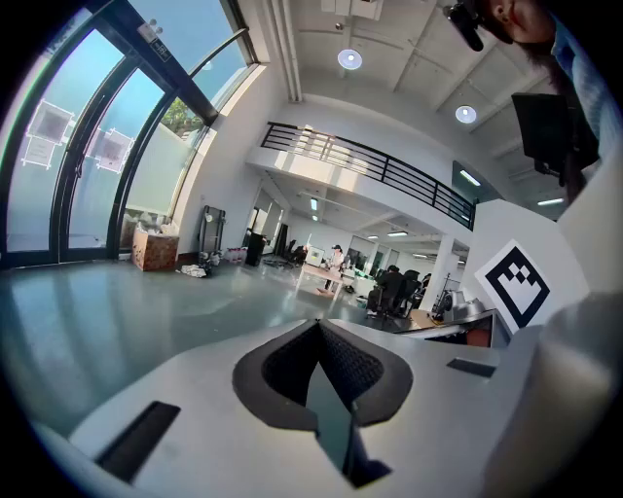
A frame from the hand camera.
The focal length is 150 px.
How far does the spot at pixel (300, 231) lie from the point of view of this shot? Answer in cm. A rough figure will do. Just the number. 560
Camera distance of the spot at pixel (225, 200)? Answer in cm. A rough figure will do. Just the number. 287
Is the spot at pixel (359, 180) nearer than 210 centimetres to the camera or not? No.
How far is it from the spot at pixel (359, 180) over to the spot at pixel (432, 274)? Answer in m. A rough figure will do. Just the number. 2.92
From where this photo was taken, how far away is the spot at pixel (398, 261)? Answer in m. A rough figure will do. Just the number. 5.44
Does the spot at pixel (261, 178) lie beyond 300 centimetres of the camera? Yes.
